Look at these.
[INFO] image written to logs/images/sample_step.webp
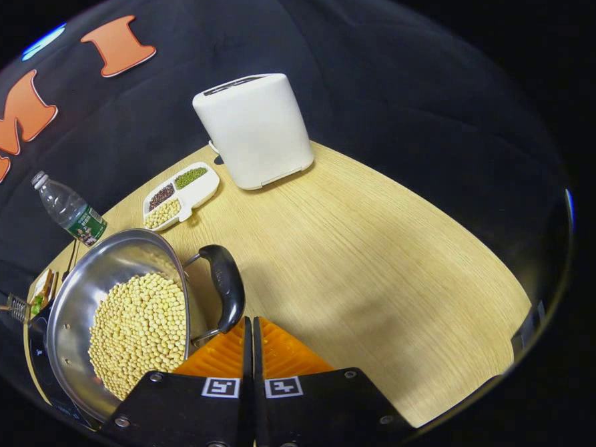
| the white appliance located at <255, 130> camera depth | 21.1 centimeters |
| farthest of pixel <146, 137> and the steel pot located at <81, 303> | Pixel <146, 137> |
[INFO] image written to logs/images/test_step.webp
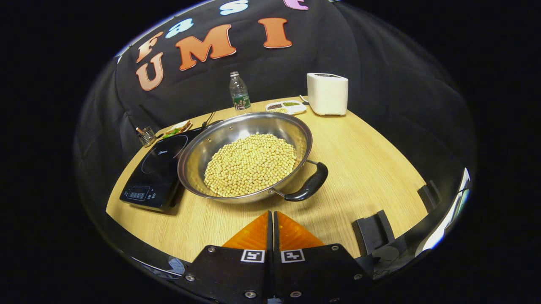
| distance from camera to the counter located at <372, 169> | 20.9 centimeters |
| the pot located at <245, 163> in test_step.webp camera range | 25.4 centimeters |
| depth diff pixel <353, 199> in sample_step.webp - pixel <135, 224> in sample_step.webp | -7.7 centimeters |
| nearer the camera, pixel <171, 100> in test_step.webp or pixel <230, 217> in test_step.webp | Pixel <230, 217> in test_step.webp |
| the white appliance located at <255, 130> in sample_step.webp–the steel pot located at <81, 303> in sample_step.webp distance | 36.3 centimeters |
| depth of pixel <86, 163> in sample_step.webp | 33.4 centimeters |
